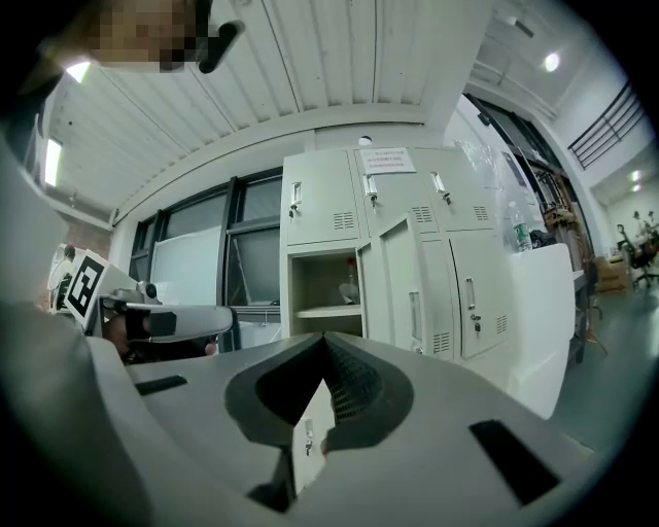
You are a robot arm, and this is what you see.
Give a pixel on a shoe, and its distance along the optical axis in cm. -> There isn't a shoe in this view.
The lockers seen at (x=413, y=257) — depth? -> 26.7 centimeters.
